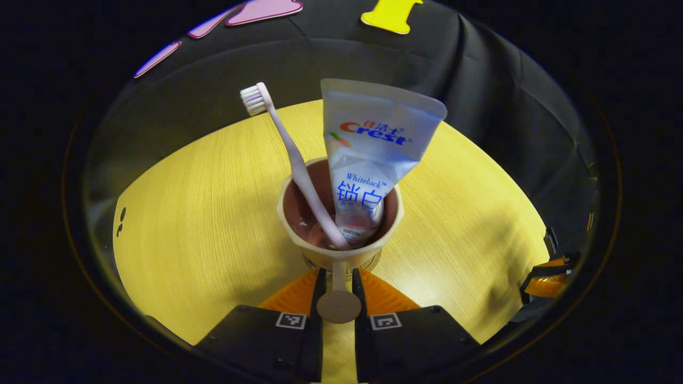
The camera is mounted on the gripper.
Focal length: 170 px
Question: Find which of pixel (256, 308) and pixel (441, 164) lies farther from the camera.
Answer: pixel (441, 164)

Question: Find which of the white toothpaste tube at pixel (368, 154) and pixel (414, 207) lies farther from the camera.
Answer: pixel (414, 207)

Question: Find which of pixel (442, 245) and pixel (483, 198) lies farther from the camera.
Answer: pixel (483, 198)

